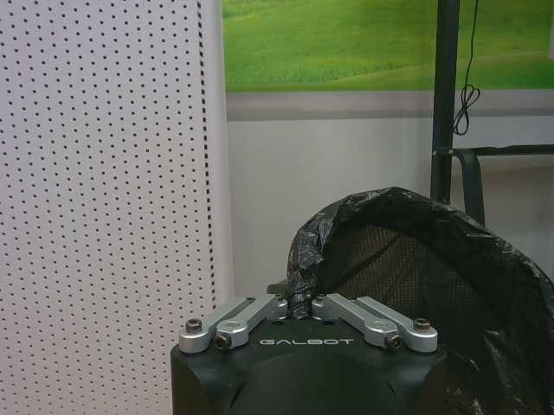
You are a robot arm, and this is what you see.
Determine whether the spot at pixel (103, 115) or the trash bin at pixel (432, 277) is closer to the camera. The trash bin at pixel (432, 277)
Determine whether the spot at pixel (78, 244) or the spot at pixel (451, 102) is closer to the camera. The spot at pixel (78, 244)
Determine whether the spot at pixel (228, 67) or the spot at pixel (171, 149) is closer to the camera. The spot at pixel (171, 149)
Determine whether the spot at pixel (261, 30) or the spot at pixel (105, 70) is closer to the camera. The spot at pixel (105, 70)
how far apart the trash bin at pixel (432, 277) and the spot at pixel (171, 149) Approximately 40.9 centimeters
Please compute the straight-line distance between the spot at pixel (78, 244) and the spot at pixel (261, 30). Approximately 80.7 centimeters
